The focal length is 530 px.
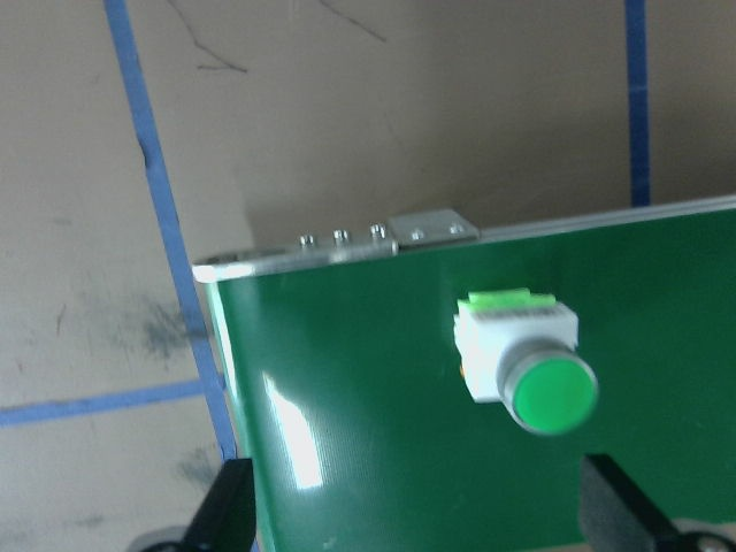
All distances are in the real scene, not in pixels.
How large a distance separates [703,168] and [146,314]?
30.3cm

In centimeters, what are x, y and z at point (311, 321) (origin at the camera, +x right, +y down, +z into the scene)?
(-2.6, 2.0, 21.6)

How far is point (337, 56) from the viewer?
257 mm

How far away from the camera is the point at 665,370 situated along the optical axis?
0.749 ft

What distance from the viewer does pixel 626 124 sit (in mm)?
269

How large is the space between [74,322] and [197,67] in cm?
15.0

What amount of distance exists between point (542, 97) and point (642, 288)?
0.11m

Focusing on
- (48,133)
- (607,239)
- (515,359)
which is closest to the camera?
(515,359)

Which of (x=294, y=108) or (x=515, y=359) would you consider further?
(x=294, y=108)

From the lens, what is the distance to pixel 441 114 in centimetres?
26.5

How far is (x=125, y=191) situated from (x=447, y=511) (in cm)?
22.0

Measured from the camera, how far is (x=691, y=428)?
9.27 inches

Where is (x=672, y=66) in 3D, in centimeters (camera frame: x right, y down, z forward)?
(14.8, -10.3, 26.2)

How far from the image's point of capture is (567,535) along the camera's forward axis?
9.67 inches

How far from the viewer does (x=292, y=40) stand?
0.834ft

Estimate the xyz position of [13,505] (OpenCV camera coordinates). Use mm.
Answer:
(-215, 138, 313)

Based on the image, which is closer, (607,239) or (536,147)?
(607,239)

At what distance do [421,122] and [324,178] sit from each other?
5.6 cm

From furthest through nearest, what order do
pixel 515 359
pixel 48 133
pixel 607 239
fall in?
pixel 48 133 → pixel 607 239 → pixel 515 359

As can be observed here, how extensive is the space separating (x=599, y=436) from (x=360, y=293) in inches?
4.92

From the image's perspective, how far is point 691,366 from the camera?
0.23 meters

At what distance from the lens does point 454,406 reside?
0.23 meters
